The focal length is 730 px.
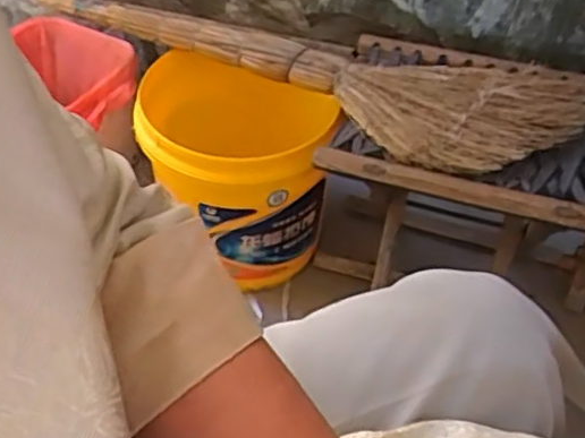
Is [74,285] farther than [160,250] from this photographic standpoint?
No

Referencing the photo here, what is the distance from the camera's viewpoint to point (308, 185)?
0.90 metres

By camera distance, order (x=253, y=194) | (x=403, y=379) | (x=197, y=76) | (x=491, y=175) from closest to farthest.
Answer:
(x=403, y=379) → (x=491, y=175) → (x=253, y=194) → (x=197, y=76)

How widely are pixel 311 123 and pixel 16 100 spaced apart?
0.89 meters

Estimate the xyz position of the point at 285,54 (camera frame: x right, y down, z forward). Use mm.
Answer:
(-9, -201, 881)

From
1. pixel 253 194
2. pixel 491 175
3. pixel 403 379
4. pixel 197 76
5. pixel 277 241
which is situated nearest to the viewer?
pixel 403 379

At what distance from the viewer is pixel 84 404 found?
149 mm

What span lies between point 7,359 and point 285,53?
77.5 centimetres

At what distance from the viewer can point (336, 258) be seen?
1048mm

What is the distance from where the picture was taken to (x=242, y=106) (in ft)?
3.53

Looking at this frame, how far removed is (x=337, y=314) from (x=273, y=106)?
615mm

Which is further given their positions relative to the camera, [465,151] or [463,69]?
[463,69]

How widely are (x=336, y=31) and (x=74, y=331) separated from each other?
0.96m

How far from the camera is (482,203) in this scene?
0.73 metres

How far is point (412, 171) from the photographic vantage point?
0.75 metres

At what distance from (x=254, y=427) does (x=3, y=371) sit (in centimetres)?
14.1

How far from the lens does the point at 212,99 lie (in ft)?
3.57

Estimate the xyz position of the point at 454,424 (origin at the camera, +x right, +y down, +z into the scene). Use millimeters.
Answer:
(92, 118, 424)

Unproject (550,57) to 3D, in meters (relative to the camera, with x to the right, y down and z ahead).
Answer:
(0.347, -0.219, 0.994)

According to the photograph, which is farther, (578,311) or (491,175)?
(578,311)

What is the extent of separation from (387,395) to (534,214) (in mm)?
358

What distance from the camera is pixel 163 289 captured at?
0.956ft

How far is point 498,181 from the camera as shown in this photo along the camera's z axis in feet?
2.44
